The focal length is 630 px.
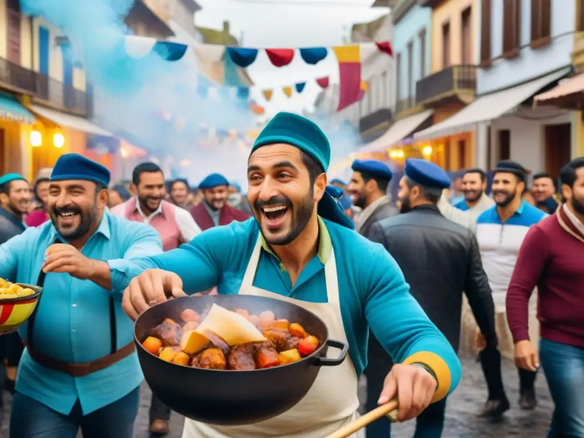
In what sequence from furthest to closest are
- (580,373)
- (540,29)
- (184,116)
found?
(184,116) > (540,29) > (580,373)

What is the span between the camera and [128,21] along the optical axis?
32562mm

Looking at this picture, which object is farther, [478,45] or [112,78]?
[112,78]

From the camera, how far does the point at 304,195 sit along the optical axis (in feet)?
6.59

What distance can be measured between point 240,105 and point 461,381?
3844cm

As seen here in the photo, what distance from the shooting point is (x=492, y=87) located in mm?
19156

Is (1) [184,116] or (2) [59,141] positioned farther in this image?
(1) [184,116]

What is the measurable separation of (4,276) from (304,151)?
1822 millimetres

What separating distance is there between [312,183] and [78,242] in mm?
1613

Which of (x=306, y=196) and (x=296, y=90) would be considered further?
(x=296, y=90)

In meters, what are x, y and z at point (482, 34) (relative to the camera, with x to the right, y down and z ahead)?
(5.91, -5.72, 19.62)

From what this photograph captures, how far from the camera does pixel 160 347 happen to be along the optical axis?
1601mm

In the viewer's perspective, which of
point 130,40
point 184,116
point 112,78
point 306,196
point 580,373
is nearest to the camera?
point 306,196

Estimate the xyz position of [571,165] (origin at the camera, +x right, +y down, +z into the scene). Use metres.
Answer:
(1.67, -0.32, 3.79)

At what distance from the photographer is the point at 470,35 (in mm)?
21484

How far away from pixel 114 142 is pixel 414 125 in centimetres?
1325

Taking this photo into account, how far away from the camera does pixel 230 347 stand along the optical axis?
1.59 m

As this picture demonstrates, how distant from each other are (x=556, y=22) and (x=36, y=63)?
17.1 meters

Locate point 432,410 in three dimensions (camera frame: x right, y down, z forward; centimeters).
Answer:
(89, 122, 403)

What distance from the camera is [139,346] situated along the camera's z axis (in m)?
1.53

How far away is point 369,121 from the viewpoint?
115 feet

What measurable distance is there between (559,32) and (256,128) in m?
30.2

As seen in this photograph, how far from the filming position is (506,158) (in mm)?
18672
